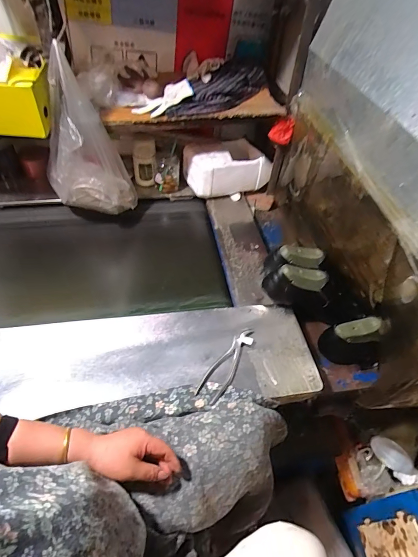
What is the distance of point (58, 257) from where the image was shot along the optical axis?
101.5 cm

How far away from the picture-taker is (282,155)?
41.03 inches

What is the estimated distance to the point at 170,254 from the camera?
3.240 ft

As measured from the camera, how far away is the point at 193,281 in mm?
878

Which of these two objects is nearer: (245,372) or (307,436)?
(245,372)

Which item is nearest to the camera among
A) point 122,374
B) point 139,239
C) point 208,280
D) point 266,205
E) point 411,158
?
point 411,158

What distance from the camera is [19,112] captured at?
73.3 cm

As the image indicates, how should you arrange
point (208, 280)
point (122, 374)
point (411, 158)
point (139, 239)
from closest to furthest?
point (411, 158) < point (122, 374) < point (208, 280) < point (139, 239)

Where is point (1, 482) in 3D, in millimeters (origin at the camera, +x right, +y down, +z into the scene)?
(-176, 173, 286)

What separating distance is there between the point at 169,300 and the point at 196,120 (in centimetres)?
48.6

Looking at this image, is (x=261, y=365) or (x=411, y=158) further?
(x=261, y=365)

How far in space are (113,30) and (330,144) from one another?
2.060 ft

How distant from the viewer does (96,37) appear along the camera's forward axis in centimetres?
89.9

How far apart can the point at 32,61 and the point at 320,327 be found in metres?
0.954

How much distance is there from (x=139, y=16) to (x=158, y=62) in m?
0.127

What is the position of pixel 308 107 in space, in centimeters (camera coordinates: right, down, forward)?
(25.8, -44.6, 87.6)

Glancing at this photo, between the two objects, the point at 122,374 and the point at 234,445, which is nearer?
the point at 234,445

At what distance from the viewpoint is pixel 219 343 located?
2.378ft

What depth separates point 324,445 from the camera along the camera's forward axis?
1.009 meters

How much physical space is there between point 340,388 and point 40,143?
109.2cm

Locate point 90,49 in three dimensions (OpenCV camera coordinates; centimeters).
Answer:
(-32.0, -62.0, 91.2)

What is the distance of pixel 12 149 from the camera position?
1054mm

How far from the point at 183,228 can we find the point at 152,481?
700 mm
